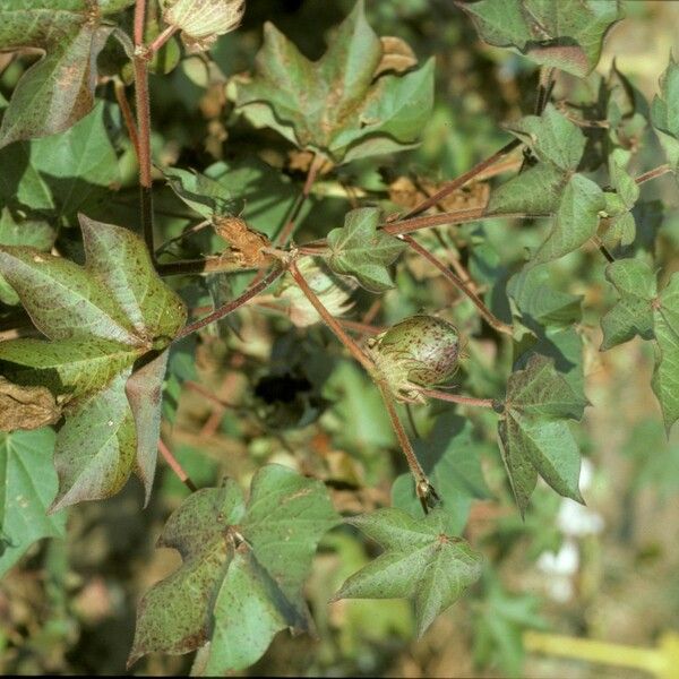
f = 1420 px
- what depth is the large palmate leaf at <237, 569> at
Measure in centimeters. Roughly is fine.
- Relative to the camera, the large palmate leaf at <237, 569> sits at a depth of 62 cm.
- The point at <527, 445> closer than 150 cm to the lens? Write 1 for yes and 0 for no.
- 1
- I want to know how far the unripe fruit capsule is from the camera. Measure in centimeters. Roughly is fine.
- The image puts the unripe fruit capsule at a depth of 57 cm.
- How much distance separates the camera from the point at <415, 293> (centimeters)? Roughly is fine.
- The distance between the lens and the point at <415, 293> is 84 cm.
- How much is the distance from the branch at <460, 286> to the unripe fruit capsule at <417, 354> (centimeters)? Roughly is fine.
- Between the branch at <460, 286> and the unripe fruit capsule at <417, 354>, the distance is 5 cm.
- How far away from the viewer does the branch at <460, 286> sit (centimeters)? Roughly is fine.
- The distance between the lens and the branch at <460, 286> is 61 cm.
